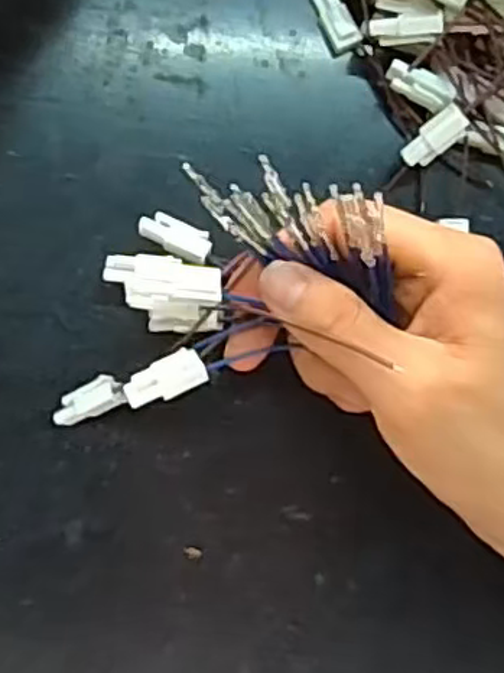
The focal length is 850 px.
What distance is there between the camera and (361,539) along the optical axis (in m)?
0.313

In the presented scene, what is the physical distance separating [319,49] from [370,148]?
0.135ft

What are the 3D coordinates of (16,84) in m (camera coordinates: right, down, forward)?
(-0.085, -0.091, 0.298)

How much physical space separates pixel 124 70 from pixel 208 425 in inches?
5.14

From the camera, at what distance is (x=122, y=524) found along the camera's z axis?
12.07 inches

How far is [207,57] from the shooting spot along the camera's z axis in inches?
11.90

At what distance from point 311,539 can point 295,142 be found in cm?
14.0

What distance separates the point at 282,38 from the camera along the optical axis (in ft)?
0.994

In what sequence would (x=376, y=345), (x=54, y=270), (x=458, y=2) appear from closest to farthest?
(x=376, y=345) → (x=458, y=2) → (x=54, y=270)

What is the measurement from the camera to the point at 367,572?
0.314 meters

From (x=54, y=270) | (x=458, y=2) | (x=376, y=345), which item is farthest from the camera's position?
(x=54, y=270)

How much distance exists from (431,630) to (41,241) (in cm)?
19.3

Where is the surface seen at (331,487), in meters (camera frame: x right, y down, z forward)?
(0.028, 0.051, 0.310)

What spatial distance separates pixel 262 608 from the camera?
312 millimetres

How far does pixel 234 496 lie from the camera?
311 millimetres

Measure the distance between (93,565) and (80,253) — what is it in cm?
10.6

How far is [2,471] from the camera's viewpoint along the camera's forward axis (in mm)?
306

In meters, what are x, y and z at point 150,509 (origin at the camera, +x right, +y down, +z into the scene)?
(-0.035, 0.058, 0.307)

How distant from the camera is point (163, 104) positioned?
0.301 metres

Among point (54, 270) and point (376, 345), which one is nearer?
point (376, 345)

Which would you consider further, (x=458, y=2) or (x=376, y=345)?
(x=458, y=2)

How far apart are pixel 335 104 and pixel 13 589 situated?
20.3cm
